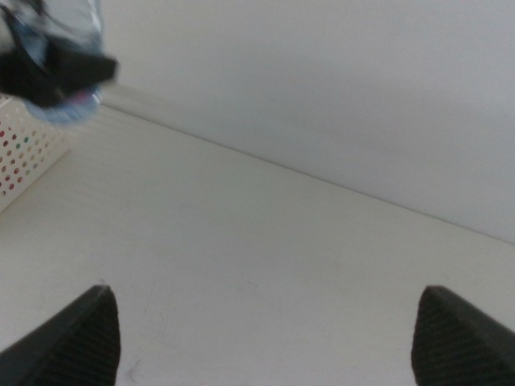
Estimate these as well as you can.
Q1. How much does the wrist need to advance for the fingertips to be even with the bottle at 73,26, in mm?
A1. The bottle at 73,26: 296 mm.

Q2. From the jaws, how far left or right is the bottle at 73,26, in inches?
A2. For the bottle at 73,26: 5.4 in left.

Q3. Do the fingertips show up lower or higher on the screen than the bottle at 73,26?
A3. In the picture, the fingertips appear lower than the bottle at 73,26.

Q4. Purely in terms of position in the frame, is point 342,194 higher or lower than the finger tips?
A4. Point 342,194 is higher in the frame.

